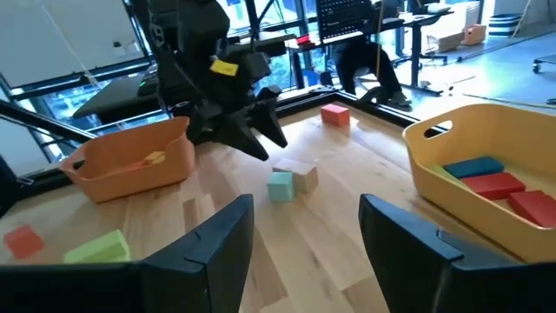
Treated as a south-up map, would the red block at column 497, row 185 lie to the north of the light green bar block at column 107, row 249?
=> No
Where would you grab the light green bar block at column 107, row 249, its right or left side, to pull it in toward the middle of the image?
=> Right
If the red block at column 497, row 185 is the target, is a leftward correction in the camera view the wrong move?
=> Yes
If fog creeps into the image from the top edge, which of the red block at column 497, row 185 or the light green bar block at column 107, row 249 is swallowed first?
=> The red block
